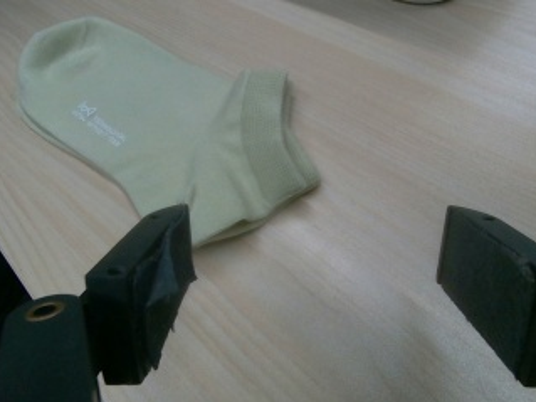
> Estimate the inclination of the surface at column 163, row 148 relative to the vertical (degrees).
around 87°
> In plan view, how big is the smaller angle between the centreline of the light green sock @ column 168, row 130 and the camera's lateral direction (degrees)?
around 34°
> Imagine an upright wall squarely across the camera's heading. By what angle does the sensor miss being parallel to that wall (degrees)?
around 57°
